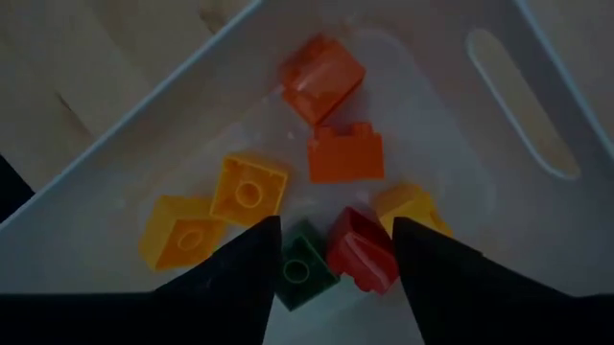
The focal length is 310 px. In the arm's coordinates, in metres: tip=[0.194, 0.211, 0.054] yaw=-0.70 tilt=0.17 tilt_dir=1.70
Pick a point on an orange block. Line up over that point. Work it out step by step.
Orange block: at (346, 156)
Going straight down, the gripper lands at: (344, 182)
Offset right in the picture ≈ 0.000 m
Offset up in the picture ≈ 0.018 m
Picture right, in the arm's axes = (cos(yaw), sin(yaw)) = (cos(-0.70), sin(-0.70)) = (0.765, -0.644)
Picture up, in the arm's axes = (-sin(yaw), cos(yaw)) = (0.644, 0.765)
Move = offset right · picture right + offset up · picture up = 0.000 · (0.765, -0.644) + 0.018 · (0.644, 0.765) = (0.012, 0.014) m
Target = tip + move = (0.194, 0.211) + (0.012, 0.014) = (0.206, 0.225) m
Distance to move = √(0.012² + 0.014²) = 0.018 m
Lined up already (within 0.02 m)? 0.018 < 0.02, so yes
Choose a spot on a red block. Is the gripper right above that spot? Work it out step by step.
Red block: at (361, 252)
Going straight down, the gripper lands at: (344, 182)
Offset right in the picture ≈ 0.009 m
Offset up in the picture ≈ -0.024 m
Picture right, in the arm's axes = (cos(yaw), sin(yaw)) = (cos(-0.70), sin(-0.70)) = (0.765, -0.644)
Picture up, in the arm's axes = (-sin(yaw), cos(yaw)) = (0.644, 0.765)
Move = offset right · picture right + offset up · picture up = 0.009 · (0.765, -0.644) + (-0.024) · (0.644, 0.765) = (-0.009, -0.024) m
Target = tip + move = (0.194, 0.211) + (-0.009, -0.024) = (0.185, 0.187) m
Distance to move = √((-0.009)² + (-0.024)²) = 0.026 m
Lined up (within 0.02 m)? 0.026 ≥ 0.02, so no
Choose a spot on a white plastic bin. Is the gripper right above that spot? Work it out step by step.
White plastic bin: at (530, 215)
Going straight down, the gripper lands at: (344, 182)
Offset right in the picture ≈ 0.097 m
Offset up in the picture ≈ -0.015 m
Picture right, in the arm's axes = (cos(yaw), sin(yaw)) = (cos(-0.70), sin(-0.70)) = (0.765, -0.644)
Picture up, in the arm's axes = (-sin(yaw), cos(yaw)) = (0.644, 0.765)
Move = offset right · picture right + offset up · picture up = 0.097 · (0.765, -0.644) + (-0.015) · (0.644, 0.765) = (0.065, -0.074) m
Target = tip + move = (0.194, 0.211) + (0.065, -0.074) = (0.259, 0.137) m
Distance to move = √(0.065² + (-0.074)²) = 0.098 m
Lined up (within 0.02 m)? 0.098 ≥ 0.02, so no
